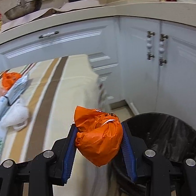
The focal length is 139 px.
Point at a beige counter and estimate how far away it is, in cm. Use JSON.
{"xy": [141, 6], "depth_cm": 44.1}
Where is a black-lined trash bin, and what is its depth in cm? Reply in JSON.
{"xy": [169, 138], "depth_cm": 40.8}
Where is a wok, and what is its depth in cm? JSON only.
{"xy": [23, 9], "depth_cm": 71.6}
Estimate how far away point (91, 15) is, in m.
0.686
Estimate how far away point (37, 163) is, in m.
0.066
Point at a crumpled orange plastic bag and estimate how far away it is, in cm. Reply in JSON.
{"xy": [99, 138], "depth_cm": 9.5}
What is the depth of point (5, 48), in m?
0.665
